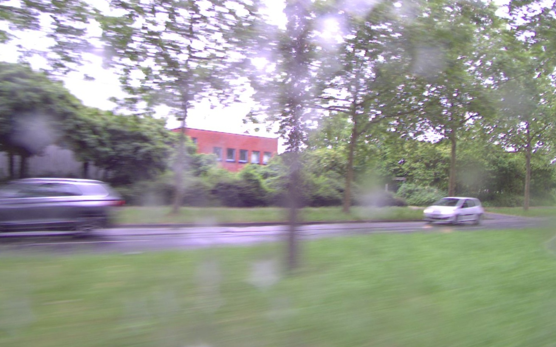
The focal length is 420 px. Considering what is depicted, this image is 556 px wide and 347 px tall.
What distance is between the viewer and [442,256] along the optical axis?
6948 millimetres

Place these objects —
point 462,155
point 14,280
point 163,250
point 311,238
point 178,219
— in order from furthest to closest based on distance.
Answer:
point 462,155
point 178,219
point 311,238
point 163,250
point 14,280

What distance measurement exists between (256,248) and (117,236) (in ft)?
19.7

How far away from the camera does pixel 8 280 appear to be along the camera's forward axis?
5.21 m

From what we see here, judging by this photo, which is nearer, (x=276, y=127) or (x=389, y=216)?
(x=389, y=216)

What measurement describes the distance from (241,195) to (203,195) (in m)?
2.72

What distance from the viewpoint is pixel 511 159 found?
4864 centimetres

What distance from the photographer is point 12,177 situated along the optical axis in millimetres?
28003

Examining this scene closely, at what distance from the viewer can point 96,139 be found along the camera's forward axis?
23.6m

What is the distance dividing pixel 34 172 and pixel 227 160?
16.6 m

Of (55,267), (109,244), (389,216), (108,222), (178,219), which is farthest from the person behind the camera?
(389,216)

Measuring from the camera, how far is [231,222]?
57.2 ft

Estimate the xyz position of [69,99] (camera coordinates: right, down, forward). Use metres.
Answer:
(-12.22, -4.20, 23.99)

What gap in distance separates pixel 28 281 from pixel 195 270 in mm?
2195

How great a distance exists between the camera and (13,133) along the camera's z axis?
19848 mm

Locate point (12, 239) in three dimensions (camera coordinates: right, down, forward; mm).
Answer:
(-6883, 1624, 10271)

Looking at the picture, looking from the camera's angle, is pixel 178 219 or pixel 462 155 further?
pixel 462 155

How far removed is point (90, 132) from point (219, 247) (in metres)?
19.2

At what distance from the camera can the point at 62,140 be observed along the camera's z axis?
2153cm

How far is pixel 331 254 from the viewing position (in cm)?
706

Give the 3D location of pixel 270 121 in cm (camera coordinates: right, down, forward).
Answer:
(-50, -310, 2652)

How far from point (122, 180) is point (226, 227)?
11311 millimetres

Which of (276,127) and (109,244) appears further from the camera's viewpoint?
(276,127)
